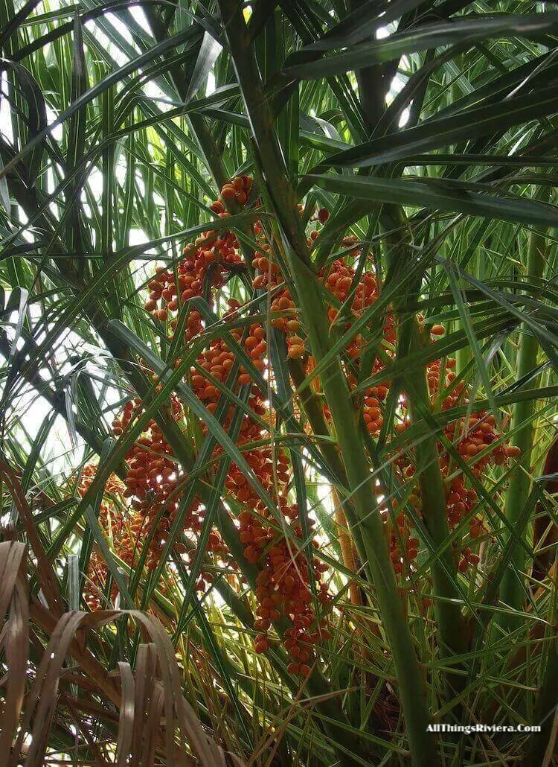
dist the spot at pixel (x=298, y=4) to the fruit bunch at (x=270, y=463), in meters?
~0.62 m.
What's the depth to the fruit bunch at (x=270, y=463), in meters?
~1.53 m.
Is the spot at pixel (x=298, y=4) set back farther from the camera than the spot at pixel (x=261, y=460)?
No.
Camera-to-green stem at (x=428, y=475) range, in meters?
~1.49 m.
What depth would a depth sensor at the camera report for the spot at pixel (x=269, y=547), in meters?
~1.48 m.
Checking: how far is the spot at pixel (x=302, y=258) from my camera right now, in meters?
~1.23 m.
